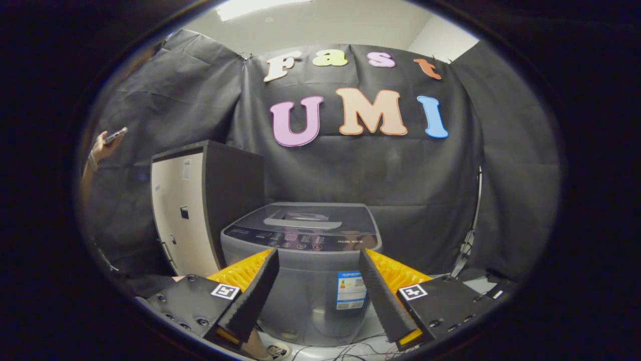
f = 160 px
So how far away from us is the surface at 246,126 in this picture?
Answer: From the look of it, the surface at 246,126 is 77.9 centimetres from the camera.
Estimate depth: the surface at 428,98.
Answer: Along the camera's viewing axis, the surface at 428,98 is 61.8 centimetres out.
From the camera, how far is the surface at 318,78?
Answer: From where the picture was taken, the surface at 318,78 is about 69.6 centimetres away.
Depth of the surface at 453,260 from the viewer?
Answer: Seen from the camera, the surface at 453,260 lies at a depth of 63.3 centimetres.
